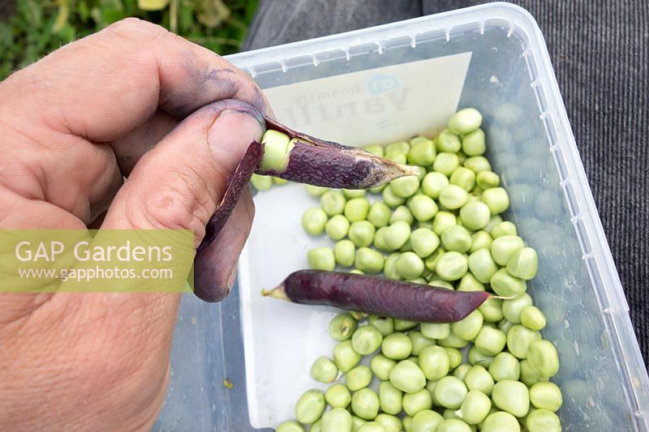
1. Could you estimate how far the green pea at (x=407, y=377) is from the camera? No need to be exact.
0.22 m
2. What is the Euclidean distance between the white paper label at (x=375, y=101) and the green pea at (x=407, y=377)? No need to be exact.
0.08 m
